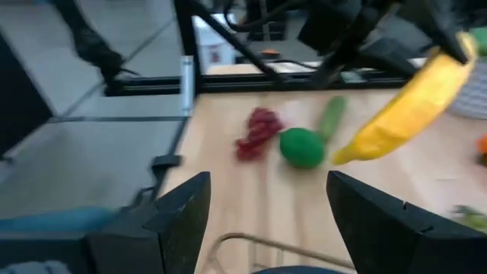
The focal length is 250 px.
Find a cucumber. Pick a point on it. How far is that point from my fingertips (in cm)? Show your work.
Where the fingertips would meet: at (268, 180), depth ≈ 10.9 cm
Cucumber: at (331, 118), depth ≈ 50.5 cm
Ahead = object depth − fingertip depth = 50.5 − 10.9 = 39.6 cm
Right of the fingertips ≈ 16.8 cm
Down from the fingertips ≈ -6.0 cm
Straight-line distance = √(ahead² + right² + down²) = √(39.6² + 16.8² + (-6.0)²) = 43.4 cm
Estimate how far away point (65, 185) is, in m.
1.558
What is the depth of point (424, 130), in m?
0.501
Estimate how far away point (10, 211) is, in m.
1.432
